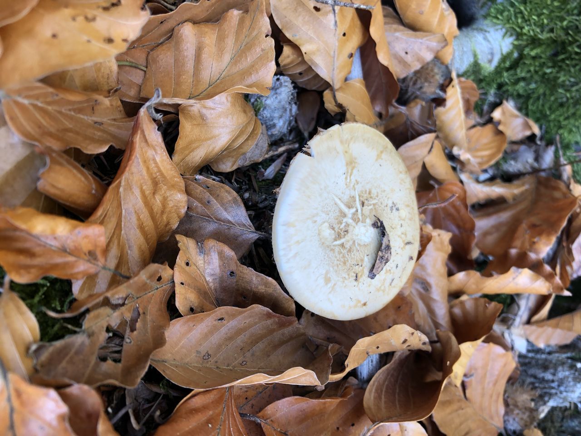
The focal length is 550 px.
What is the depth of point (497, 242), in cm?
31.5
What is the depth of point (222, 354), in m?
0.216
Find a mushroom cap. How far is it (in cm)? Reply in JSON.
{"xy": [346, 224], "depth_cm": 22.8}
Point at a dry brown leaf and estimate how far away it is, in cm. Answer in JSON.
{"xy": [138, 208], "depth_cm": 20.9}
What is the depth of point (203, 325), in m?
0.213
